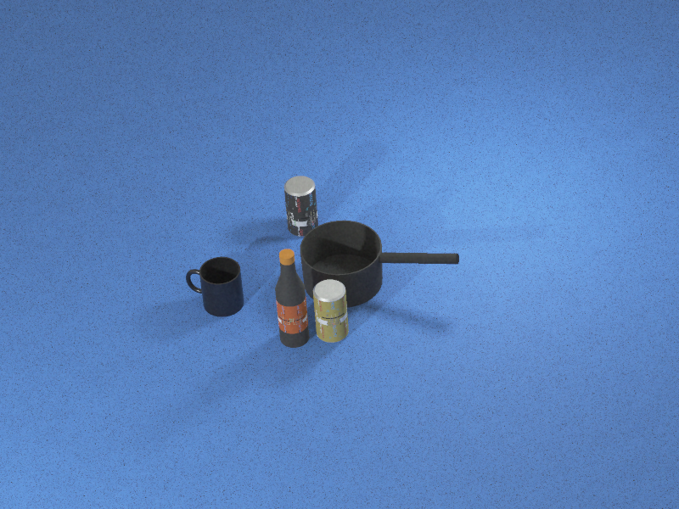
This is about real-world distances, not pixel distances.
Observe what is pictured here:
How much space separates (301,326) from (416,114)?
30.52 inches

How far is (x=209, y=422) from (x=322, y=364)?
269mm

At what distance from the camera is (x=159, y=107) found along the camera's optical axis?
548.8 centimetres

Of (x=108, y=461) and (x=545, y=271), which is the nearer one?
(x=108, y=461)

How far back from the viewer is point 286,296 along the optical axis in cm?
478.3

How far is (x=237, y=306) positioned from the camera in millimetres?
4954

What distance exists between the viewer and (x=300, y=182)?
199.69 inches

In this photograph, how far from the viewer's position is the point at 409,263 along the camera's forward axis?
4915 mm

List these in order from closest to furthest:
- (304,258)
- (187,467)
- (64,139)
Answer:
1. (187,467)
2. (304,258)
3. (64,139)

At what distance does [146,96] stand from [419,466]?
1.33 meters

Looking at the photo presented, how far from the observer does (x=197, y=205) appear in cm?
522.3

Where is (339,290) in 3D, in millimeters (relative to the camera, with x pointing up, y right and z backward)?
(-73, -1, -4816)

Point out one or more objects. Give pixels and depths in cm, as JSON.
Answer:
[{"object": "mug", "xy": [219, 286], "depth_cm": 489.8}]

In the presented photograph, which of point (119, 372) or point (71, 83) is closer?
point (119, 372)

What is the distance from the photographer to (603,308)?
4.91 metres

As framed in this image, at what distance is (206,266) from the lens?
16.257 feet

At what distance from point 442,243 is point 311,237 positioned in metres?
0.29

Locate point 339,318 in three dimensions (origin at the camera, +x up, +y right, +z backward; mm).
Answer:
(-129, 1, -4838)
